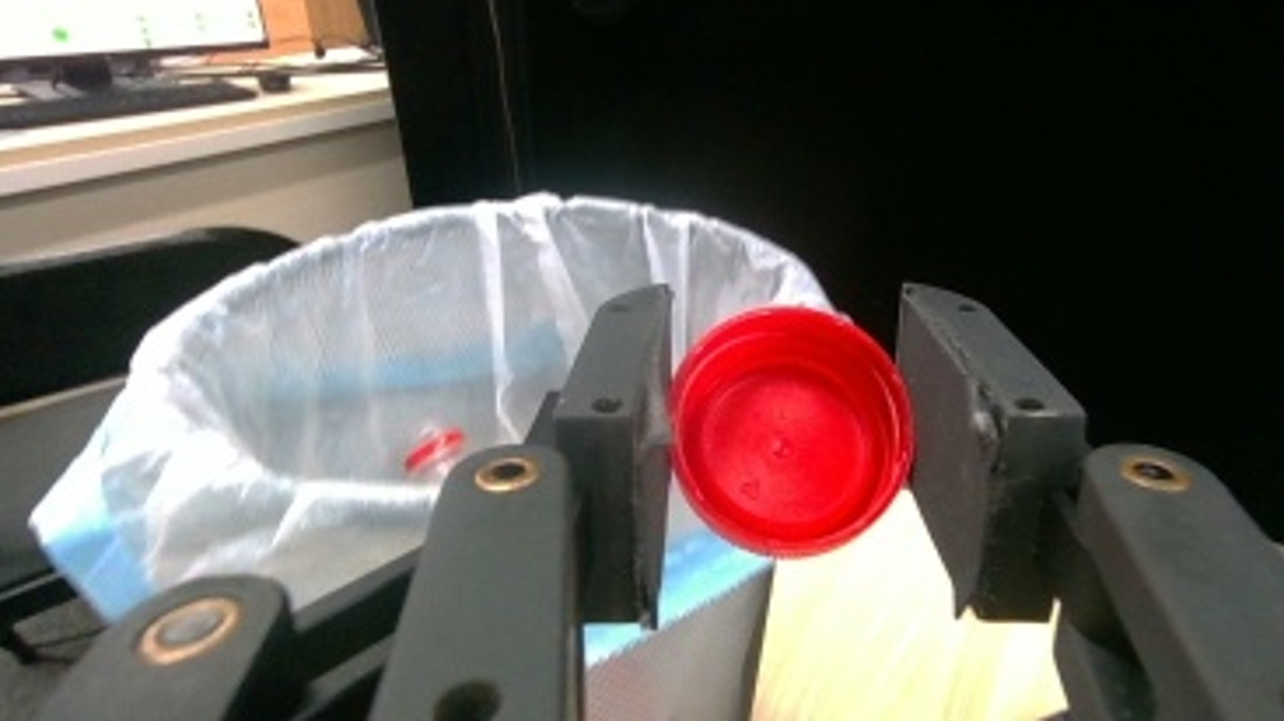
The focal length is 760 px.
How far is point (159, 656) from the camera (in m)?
0.050
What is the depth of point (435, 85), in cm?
137.9
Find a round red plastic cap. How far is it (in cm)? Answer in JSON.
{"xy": [785, 428], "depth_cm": 9.7}
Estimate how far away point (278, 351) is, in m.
0.310
